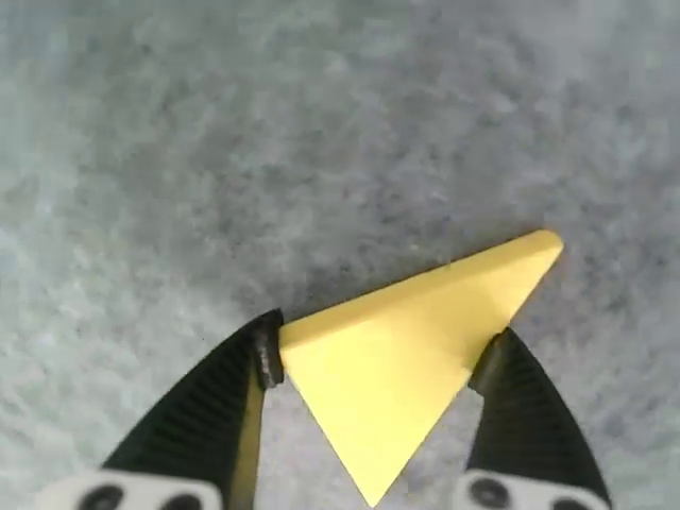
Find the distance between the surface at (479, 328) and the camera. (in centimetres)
11.3 centimetres
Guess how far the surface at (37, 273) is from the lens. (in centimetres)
11.8 centimetres
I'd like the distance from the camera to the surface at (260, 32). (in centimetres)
9.2 centimetres
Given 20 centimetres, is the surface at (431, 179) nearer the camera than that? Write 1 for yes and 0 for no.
1
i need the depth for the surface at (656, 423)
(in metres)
0.133 metres
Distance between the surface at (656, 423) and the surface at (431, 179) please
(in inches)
3.8 inches
